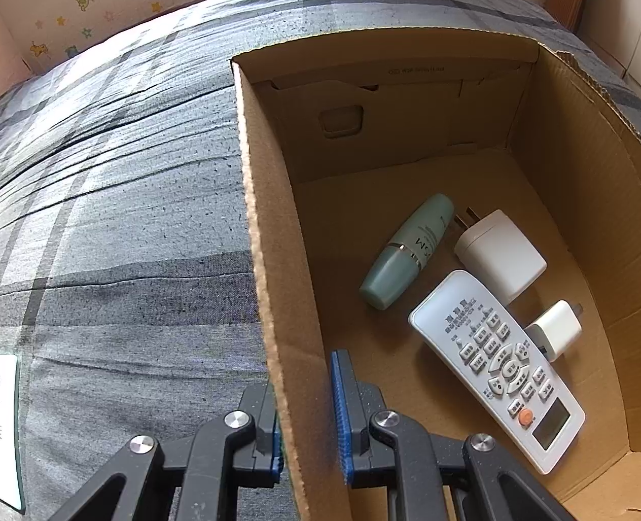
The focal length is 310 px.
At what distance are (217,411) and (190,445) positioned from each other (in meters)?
0.105

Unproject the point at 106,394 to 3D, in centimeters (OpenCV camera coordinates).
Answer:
(-15.2, 9.4, 16.9)

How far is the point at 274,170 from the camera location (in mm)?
126

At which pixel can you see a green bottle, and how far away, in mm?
(408, 251), 172 mm

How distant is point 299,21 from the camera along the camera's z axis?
42.4 centimetres

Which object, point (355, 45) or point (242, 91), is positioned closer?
point (242, 91)

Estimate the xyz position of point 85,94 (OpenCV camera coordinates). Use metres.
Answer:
(-0.476, -0.355, 0.439)

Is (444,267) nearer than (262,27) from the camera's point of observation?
Yes

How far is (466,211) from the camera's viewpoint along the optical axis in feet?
0.692

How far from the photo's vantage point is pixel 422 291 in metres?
0.185

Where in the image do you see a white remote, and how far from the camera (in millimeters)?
(497,365), 140 millimeters

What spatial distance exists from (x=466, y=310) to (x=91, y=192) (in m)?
0.375

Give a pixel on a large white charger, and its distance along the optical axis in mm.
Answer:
[499,256], 163 mm

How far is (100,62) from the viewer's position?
1.650 ft

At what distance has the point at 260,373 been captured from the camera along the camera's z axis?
172 mm

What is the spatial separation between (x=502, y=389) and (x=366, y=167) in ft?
0.595

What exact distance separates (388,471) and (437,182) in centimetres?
21.0

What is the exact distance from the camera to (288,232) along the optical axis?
0.384ft

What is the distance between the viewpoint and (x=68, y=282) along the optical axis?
0.222 meters

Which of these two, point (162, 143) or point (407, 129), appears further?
point (162, 143)

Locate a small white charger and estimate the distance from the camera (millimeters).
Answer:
(555, 330), 137 millimeters
